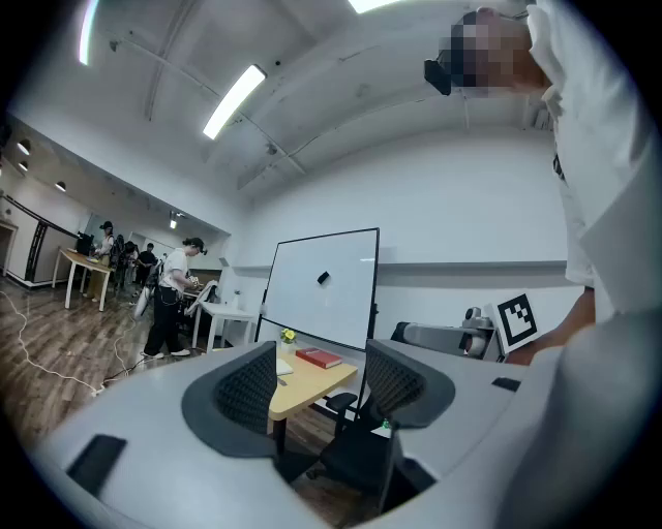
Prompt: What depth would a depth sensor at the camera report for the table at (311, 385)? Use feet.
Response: 1.9

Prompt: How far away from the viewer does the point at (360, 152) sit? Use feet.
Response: 6.2

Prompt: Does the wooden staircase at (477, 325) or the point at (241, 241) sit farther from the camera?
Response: not in view

